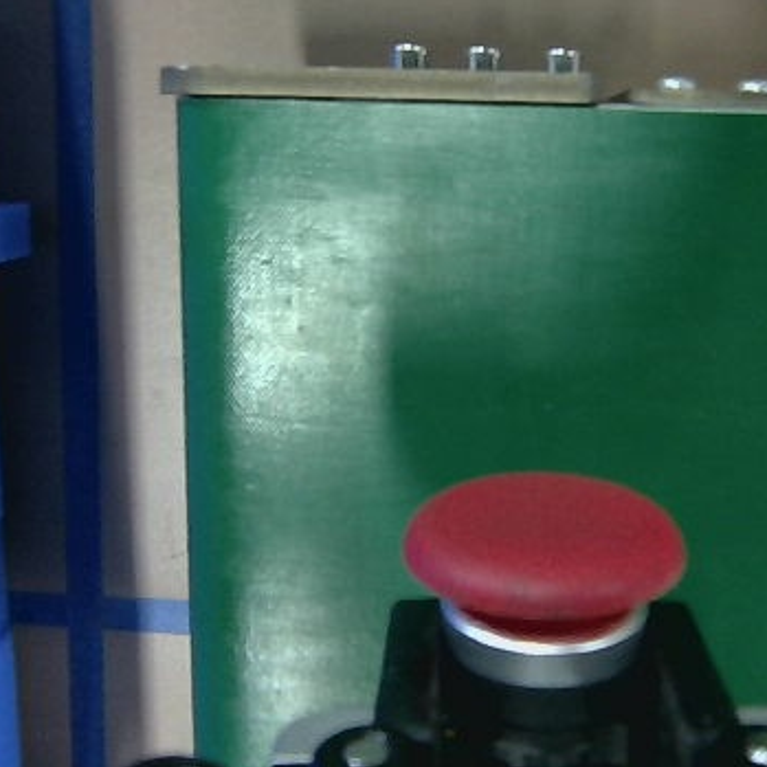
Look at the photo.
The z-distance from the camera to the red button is 0.13 meters.
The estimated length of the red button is 0.04 meters.
